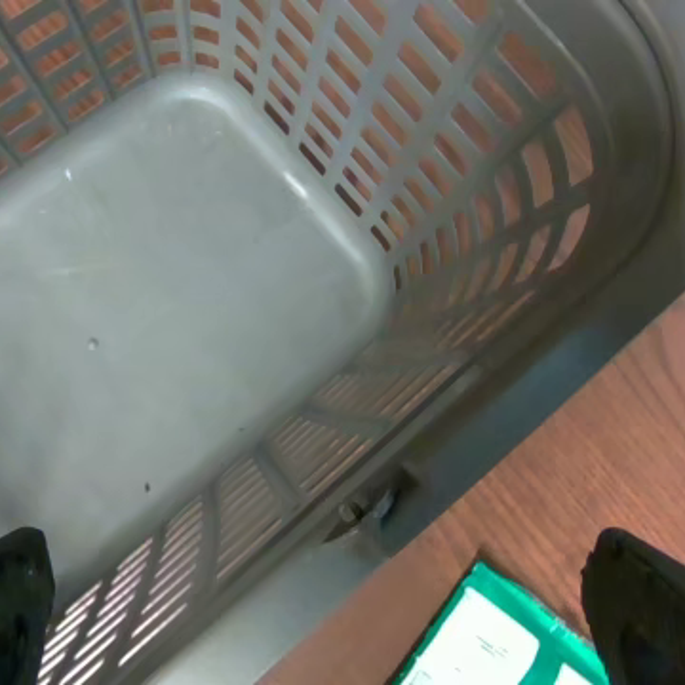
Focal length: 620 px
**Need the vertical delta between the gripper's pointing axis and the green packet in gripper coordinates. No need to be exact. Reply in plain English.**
Roughly 28 centimetres down.

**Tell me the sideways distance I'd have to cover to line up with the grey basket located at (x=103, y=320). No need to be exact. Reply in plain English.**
Roughly 14 centimetres left.

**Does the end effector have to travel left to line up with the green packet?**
No

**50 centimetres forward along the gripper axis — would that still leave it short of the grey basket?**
No

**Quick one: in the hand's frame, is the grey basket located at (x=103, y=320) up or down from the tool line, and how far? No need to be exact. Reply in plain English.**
You'd move 9 centimetres down.

